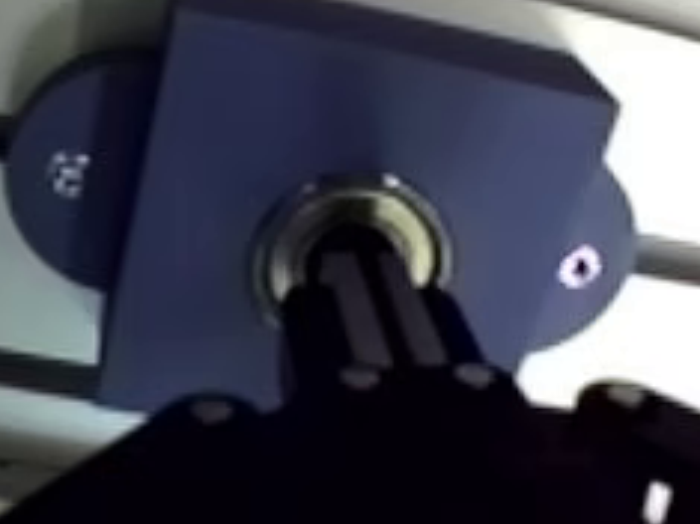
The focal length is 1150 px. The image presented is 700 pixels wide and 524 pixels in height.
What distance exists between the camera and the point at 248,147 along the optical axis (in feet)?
0.588

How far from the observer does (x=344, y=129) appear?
0.180m

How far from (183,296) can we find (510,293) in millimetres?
57

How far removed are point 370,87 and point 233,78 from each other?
0.022 metres

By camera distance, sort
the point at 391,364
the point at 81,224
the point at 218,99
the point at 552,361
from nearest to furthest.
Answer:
1. the point at 391,364
2. the point at 218,99
3. the point at 81,224
4. the point at 552,361

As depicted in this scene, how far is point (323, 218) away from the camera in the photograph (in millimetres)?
184

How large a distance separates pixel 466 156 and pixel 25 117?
74 millimetres

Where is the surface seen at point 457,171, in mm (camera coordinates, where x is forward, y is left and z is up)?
(187, -18, 15)

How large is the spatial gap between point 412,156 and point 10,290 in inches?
3.29

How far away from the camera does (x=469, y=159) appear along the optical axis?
0.186 metres

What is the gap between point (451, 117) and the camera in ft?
0.598

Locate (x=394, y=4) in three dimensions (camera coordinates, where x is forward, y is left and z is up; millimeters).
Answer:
(197, -8, 45)

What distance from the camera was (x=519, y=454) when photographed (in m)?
0.120

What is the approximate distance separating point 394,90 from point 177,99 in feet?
0.112

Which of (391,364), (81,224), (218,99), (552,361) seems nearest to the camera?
(391,364)

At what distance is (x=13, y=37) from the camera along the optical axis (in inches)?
7.44

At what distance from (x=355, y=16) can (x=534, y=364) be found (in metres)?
0.089

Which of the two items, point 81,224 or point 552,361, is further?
point 552,361

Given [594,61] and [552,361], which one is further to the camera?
[552,361]

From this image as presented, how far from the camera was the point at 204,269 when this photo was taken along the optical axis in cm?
18.8

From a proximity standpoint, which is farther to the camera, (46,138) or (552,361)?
(552,361)

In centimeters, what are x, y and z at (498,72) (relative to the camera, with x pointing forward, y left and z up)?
(18.2, -2.4, 3.0)

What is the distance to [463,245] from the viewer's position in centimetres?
19.3
